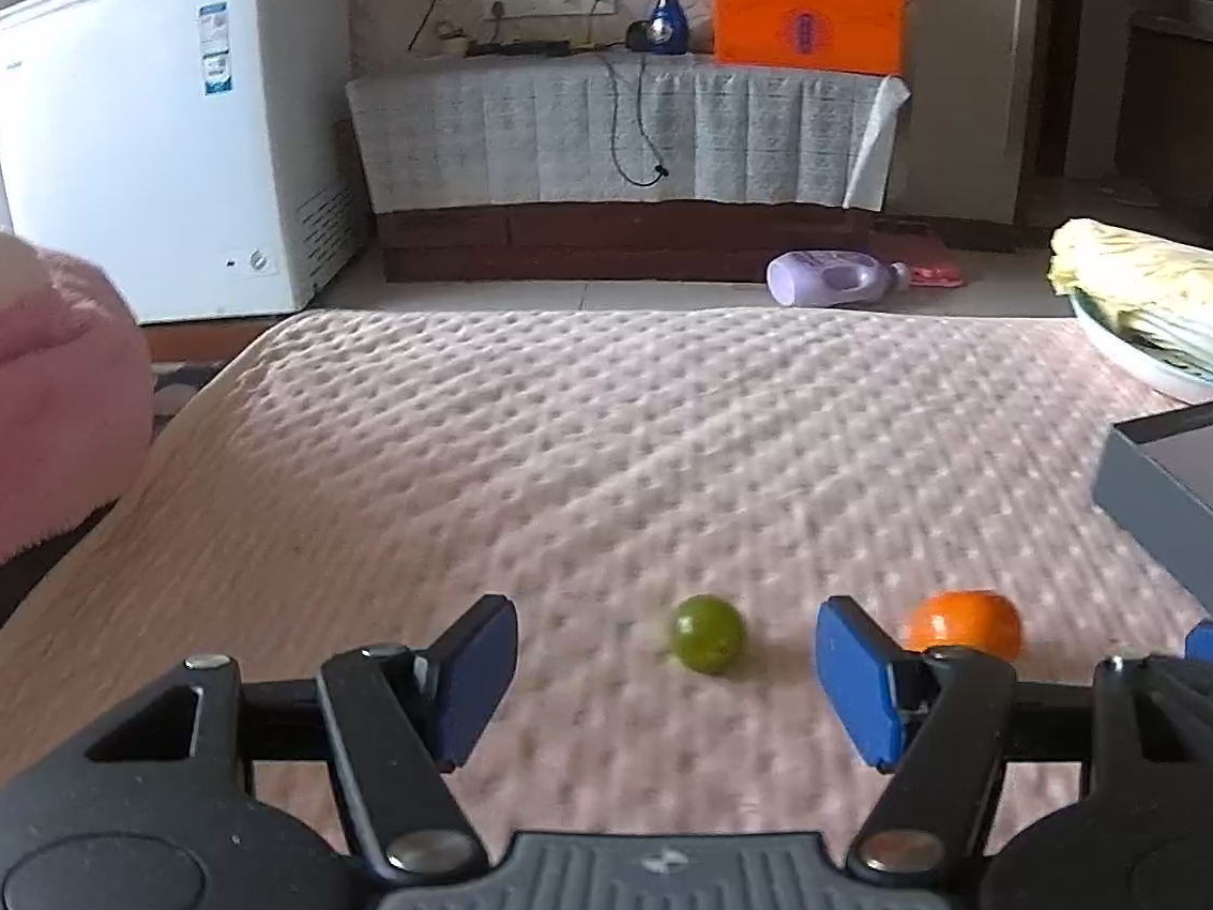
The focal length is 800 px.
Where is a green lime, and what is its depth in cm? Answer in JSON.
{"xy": [707, 633], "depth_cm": 26.4}
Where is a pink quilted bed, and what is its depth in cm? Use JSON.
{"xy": [563, 453], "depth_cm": 39.2}
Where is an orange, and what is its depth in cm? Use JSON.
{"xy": [960, 620], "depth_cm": 25.0}
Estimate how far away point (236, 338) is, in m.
0.515
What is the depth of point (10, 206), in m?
1.433
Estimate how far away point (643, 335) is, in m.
0.502
